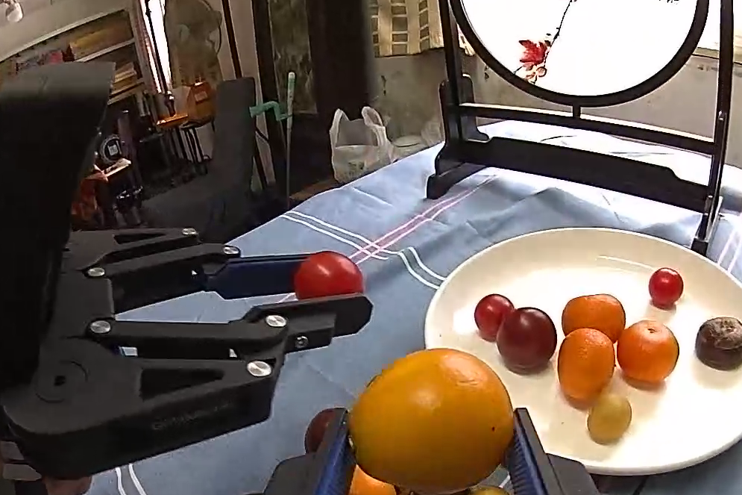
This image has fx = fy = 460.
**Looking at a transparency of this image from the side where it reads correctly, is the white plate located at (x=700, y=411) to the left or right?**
right

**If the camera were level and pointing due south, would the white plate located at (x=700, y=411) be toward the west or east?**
west

